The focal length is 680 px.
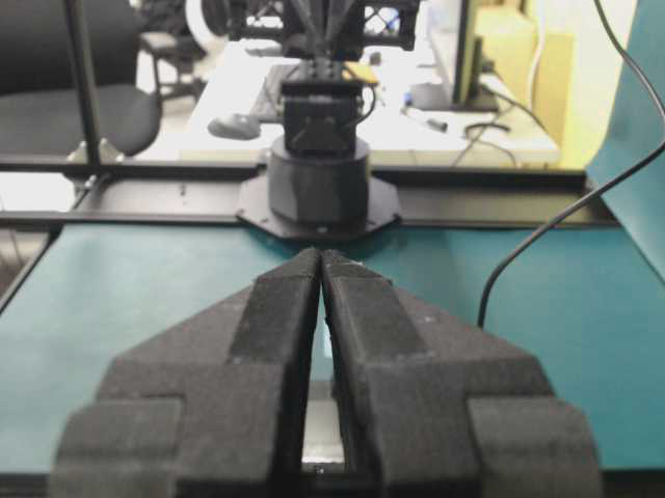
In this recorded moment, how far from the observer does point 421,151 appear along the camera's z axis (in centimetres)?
106.2

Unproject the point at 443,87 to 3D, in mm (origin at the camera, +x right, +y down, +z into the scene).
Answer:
(231, -342, 1355)

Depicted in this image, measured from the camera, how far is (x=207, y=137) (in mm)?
1077

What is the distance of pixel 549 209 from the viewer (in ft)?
2.470

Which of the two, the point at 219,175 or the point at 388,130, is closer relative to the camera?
the point at 219,175

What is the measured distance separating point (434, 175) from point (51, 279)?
43.3 centimetres

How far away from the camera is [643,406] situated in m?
0.486

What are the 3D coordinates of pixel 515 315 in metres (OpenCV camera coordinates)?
(0.161, 0.050, 0.579)

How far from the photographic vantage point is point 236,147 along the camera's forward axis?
104.4 cm

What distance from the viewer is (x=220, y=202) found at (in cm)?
75.8

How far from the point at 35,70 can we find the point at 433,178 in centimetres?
140.6

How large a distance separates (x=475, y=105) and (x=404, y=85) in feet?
0.557

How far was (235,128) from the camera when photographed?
1.085 m

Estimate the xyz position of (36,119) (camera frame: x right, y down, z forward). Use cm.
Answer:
(-75.0, -35.6, 173.7)

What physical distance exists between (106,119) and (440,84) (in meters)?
0.869

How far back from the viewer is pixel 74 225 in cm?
69.2

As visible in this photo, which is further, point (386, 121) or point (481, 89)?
point (481, 89)

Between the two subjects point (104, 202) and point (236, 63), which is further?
point (236, 63)

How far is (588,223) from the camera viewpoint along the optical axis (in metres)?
0.738

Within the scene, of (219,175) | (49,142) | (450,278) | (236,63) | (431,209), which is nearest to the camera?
(450,278)

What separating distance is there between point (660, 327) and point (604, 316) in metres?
0.046

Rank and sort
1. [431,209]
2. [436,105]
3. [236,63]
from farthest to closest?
[236,63], [436,105], [431,209]

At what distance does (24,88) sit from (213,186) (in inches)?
50.16
